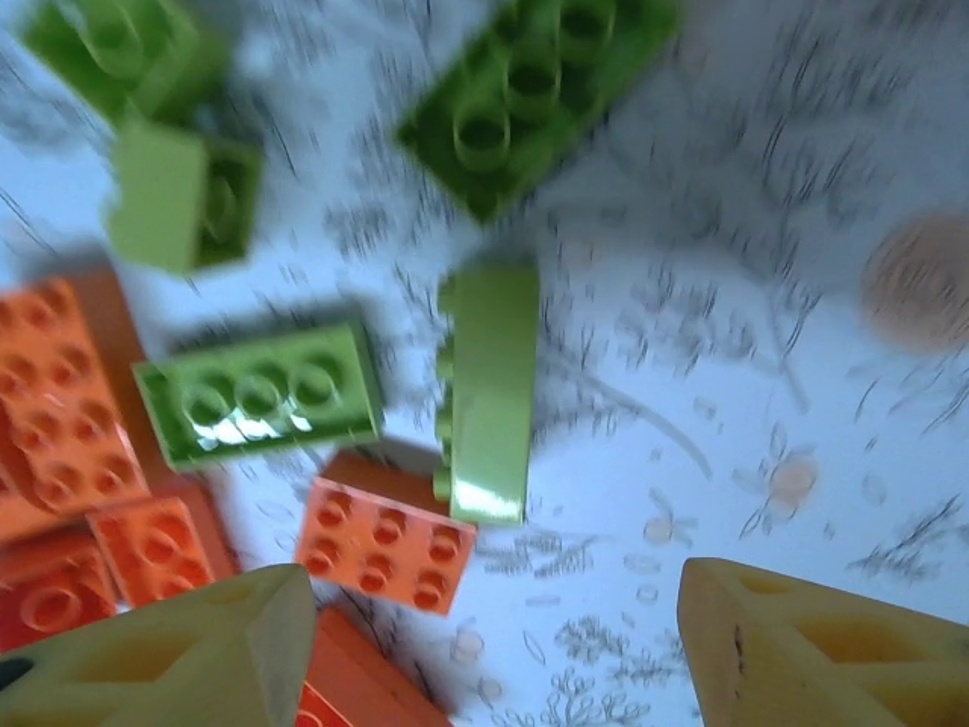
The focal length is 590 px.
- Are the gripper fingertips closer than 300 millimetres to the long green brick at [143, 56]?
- yes
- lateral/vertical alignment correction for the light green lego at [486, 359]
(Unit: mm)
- 1 millimetre to the left; 14 millimetres up
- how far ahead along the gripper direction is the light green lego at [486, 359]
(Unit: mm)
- 56 millimetres
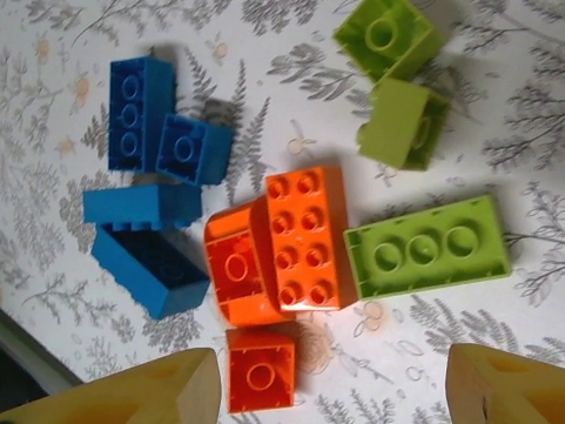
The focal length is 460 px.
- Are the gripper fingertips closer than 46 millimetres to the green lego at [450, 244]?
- no
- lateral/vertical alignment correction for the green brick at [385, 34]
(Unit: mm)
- 24 millimetres to the right; 51 millimetres up
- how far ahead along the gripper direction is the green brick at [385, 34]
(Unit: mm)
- 129 millimetres
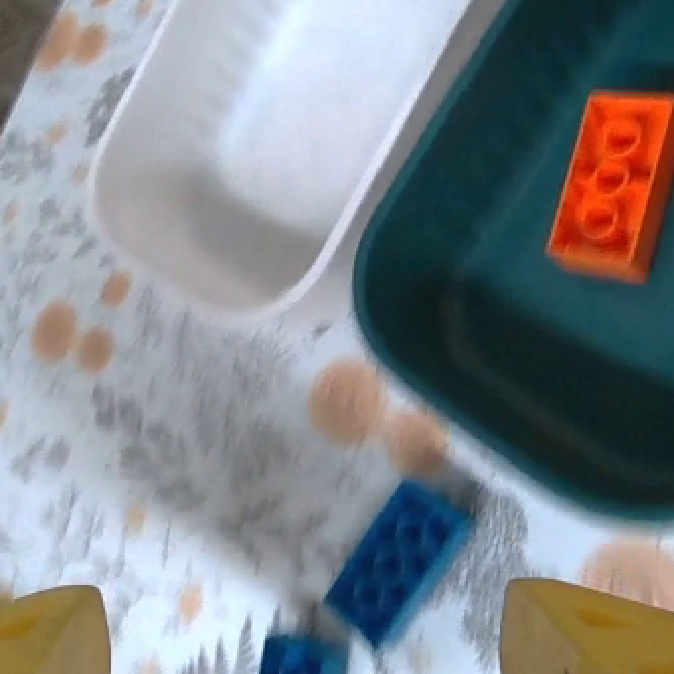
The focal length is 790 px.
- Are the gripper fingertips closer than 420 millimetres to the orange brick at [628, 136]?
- yes
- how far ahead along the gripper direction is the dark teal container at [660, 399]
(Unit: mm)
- 187 millimetres
